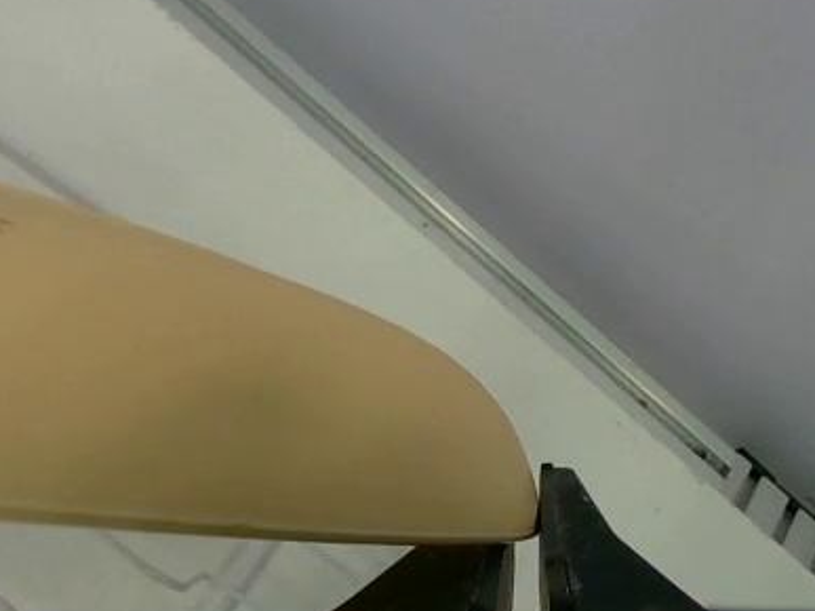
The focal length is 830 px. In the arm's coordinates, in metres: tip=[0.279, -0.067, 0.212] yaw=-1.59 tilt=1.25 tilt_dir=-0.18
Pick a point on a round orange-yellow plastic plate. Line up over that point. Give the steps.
Round orange-yellow plastic plate: pixel (135, 416)
Spot straight below the gripper: (311, 594)
Offset right in the image ≈ -0.064 m
Offset up in the image ≈ -0.005 m (as if seen from straight overhead; perspective puts the point's pixel above the landing spot)
Image right, in the arm's axes = (cos(yaw), sin(yaw)) = (cos(-1.59), sin(-1.59)) = (-0.019, -1.000)
Image up, in the arm's axes = (-sin(yaw), cos(yaw)) = (1.000, -0.019)
Move = offset right * image right + offset up * image up = -0.064 * (-0.019, -1.000) + (-0.005) * (1.000, -0.019) = (-0.004, 0.064) m
Target = tip + move = (0.279, -0.067) + (-0.004, 0.064) = (0.275, -0.003) m
Distance to move = sqrt((-0.004)^2 + 0.064^2) = 0.064 m
Lined up before the move (within 0.02 m)? 0.064 >= 0.02, so no
